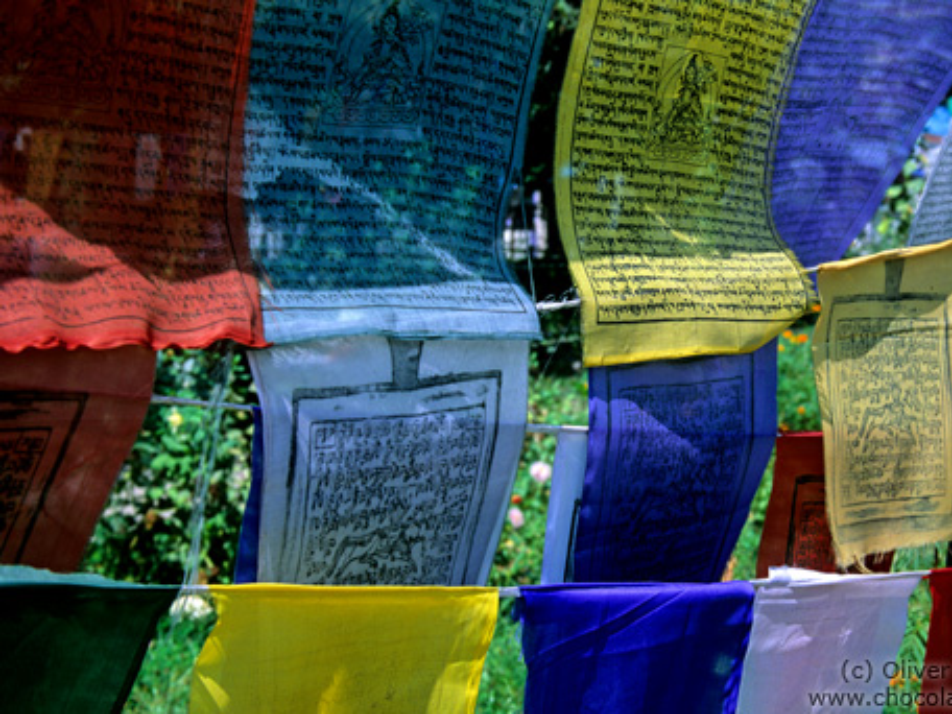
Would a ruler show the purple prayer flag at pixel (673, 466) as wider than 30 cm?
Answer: no
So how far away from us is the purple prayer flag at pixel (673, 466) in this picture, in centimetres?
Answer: 143.1 cm
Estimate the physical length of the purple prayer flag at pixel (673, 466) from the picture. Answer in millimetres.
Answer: 260 mm
